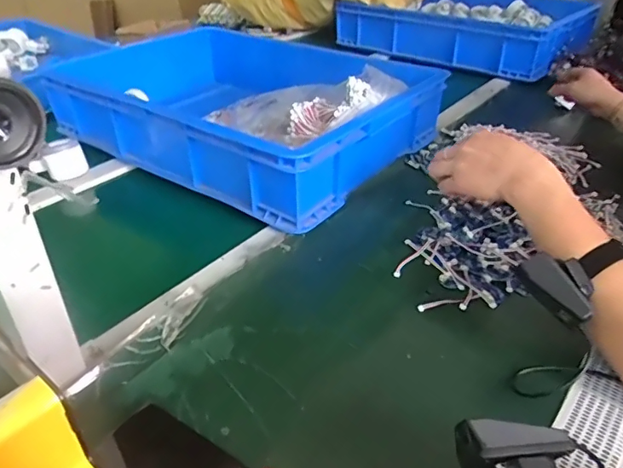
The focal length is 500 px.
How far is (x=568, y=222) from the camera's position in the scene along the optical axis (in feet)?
1.598

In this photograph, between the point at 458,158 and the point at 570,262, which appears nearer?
the point at 570,262

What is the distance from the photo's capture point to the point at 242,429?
42.8 cm

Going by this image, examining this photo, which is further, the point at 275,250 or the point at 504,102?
the point at 504,102

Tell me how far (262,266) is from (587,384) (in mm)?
356

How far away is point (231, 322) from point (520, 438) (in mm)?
304

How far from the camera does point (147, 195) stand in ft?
2.798

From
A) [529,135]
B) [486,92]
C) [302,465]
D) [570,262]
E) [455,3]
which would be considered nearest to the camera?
[302,465]

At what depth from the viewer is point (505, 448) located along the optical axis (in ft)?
1.016

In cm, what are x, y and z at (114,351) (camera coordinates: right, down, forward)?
(-18.7, 11.2, 47.7)

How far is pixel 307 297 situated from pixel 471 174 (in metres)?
0.224

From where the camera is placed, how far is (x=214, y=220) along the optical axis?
820 millimetres

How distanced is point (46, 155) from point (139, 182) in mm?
143

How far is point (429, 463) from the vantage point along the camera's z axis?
40.1 cm

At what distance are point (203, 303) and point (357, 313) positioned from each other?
0.540 feet

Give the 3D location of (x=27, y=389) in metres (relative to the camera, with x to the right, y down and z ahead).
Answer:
(-0.159, 0.087, 0.281)

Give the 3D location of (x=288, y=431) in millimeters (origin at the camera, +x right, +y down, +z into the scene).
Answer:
(-20, 169, 426)

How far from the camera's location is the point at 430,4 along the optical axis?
5.357 ft

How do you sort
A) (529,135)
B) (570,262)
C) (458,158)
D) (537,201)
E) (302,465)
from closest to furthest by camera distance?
(302,465) < (570,262) < (537,201) < (458,158) < (529,135)

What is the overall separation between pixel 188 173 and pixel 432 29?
0.809 meters

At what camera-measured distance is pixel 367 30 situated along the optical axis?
1376mm

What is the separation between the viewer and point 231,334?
1.691 feet
